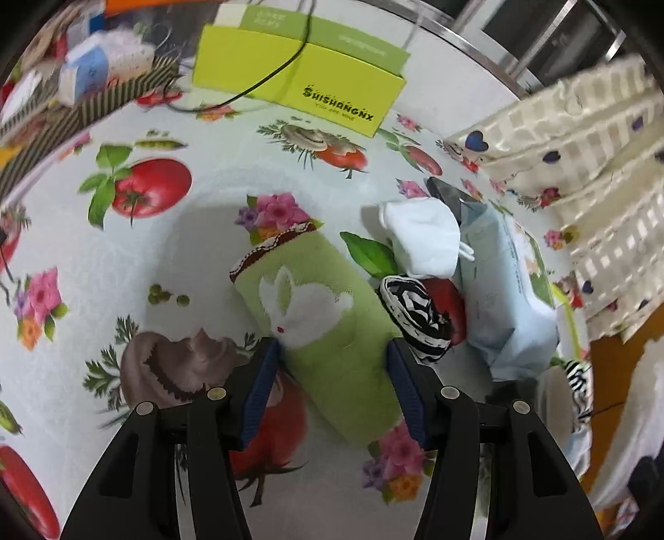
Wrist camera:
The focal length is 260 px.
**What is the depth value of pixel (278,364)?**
12.5 centimetres

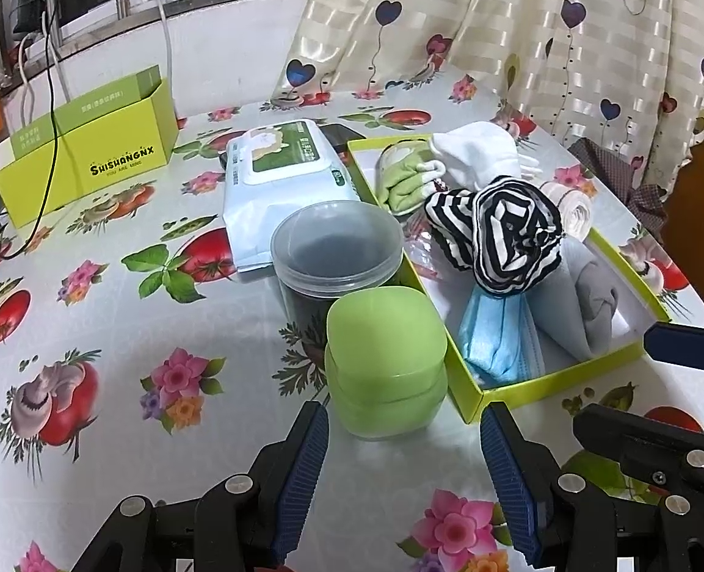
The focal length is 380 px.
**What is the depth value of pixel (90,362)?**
21.5 centimetres

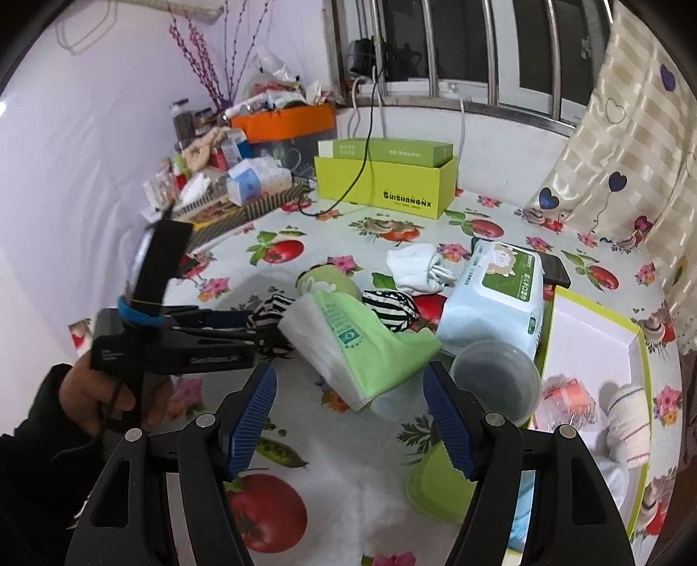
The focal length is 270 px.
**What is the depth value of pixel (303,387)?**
22.9 centimetres

